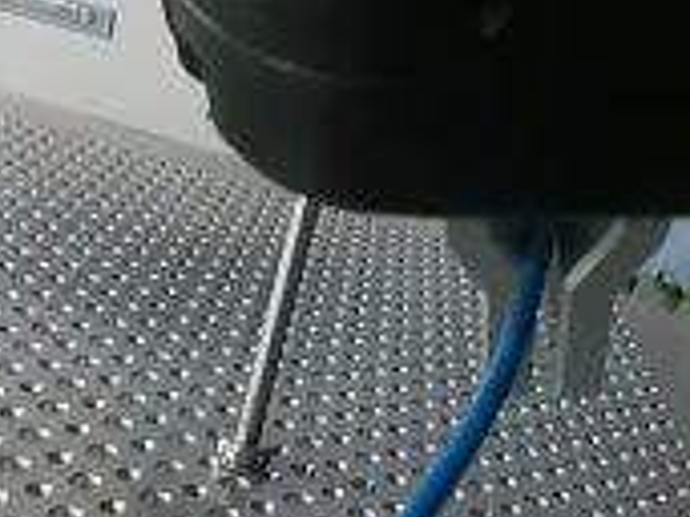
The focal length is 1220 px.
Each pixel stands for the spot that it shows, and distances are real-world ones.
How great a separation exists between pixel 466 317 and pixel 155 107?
27.43 inches

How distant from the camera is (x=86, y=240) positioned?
1.798ft

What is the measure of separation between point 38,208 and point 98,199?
43mm

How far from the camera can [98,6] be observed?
3.947ft

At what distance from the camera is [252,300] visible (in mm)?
528

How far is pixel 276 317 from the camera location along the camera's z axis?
373 millimetres

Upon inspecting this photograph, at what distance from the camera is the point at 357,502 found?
1.244ft

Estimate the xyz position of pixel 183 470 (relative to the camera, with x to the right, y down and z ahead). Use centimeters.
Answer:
(-4.9, 6.4, 37.4)

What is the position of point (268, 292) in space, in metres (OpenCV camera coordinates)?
(-0.034, 0.015, 0.545)

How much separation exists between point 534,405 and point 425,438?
0.247ft

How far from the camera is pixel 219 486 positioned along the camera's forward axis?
0.367m

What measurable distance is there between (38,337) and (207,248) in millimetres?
153

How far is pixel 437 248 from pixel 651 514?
28.7cm

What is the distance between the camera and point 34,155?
64.9 centimetres

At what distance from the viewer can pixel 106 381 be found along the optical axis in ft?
1.382

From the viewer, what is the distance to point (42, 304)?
1.525ft

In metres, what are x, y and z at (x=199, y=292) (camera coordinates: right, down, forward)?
(-0.061, 0.015, 0.522)

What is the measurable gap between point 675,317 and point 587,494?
282 mm
